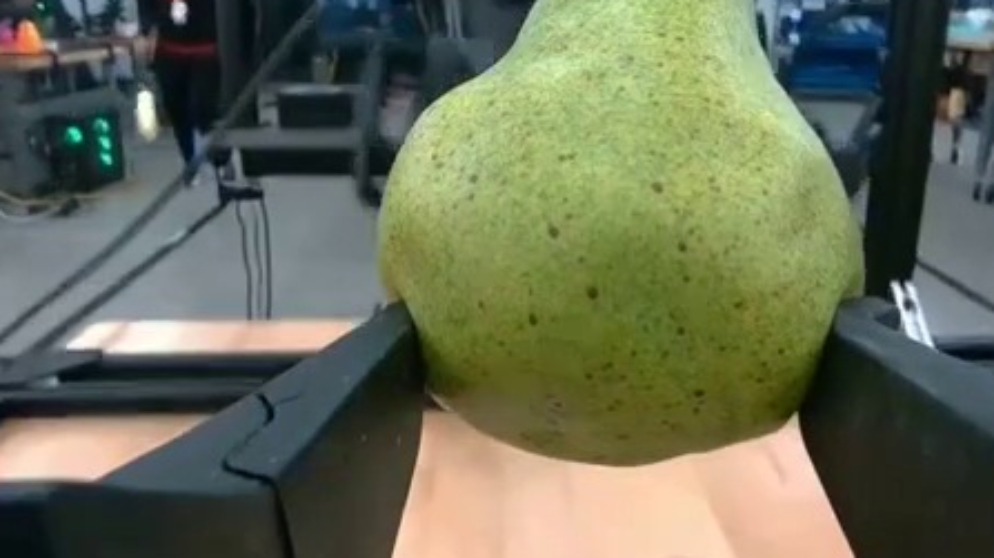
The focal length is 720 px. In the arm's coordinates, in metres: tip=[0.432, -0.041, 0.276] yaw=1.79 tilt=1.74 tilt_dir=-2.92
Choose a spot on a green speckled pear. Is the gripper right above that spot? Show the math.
Green speckled pear: at (619, 167)
Where the gripper would land: (601, 321)
Error right in the picture ≈ 0.000 m
Error up in the picture ≈ -0.017 m, after correcting for the viewing angle (in raw pixels, the point is above the landing spot)
Picture right, in the arm's axes = (cos(yaw), sin(yaw)) = (cos(1.79), sin(1.79)) = (-0.217, 0.976)
Picture up, in the arm's axes = (-sin(yaw), cos(yaw)) = (-0.976, -0.217)
Move = error right · picture right + error up · picture up = 0.000 · (-0.217, 0.976) + (-0.017) · (-0.976, -0.217) = (0.017, 0.004) m
Target = tip + move = (0.432, -0.041) + (0.017, 0.004) = (0.449, -0.037) m
Length of the move = √(0.017² + 0.004²) = 0.017 m
Lined up (within 0.02 m)? 0.017 < 0.02, so yes
